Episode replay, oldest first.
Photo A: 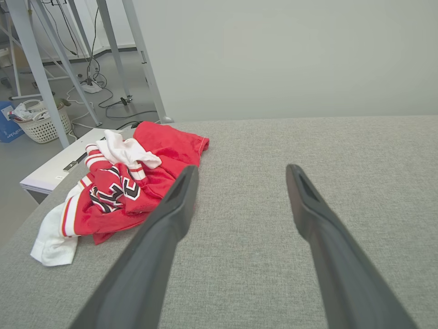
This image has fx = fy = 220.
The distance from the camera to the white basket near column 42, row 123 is 116.2 cm.
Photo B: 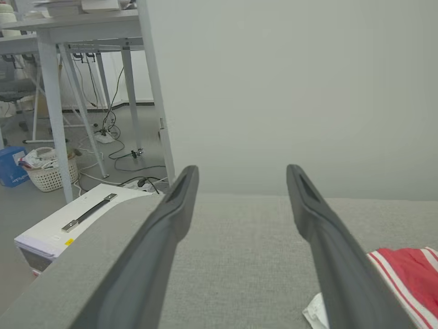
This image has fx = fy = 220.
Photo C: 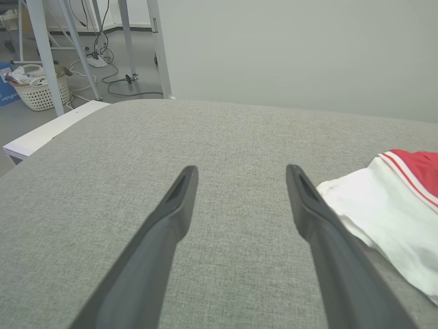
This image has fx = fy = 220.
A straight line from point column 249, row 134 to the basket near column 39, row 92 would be 124.5 cm long.
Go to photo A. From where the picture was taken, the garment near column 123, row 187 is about 26.0 cm away.
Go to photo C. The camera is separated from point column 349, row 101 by 55.9 cm.
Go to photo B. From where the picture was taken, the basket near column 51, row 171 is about 117.5 cm away.
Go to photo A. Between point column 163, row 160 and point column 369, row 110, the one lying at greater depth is point column 369, row 110.
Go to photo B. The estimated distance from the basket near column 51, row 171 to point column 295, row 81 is 125.3 cm.
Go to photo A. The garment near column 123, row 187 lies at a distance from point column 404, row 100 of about 72.8 cm.
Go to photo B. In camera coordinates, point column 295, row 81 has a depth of 53.2 cm.
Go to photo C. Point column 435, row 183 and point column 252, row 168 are 18.5 cm apart.
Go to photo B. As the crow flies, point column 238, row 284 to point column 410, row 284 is 19.6 cm.
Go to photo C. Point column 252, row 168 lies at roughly 24.6 cm from the camera.
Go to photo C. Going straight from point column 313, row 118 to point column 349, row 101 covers 30.4 cm.
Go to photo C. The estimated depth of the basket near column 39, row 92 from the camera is 109.0 cm.
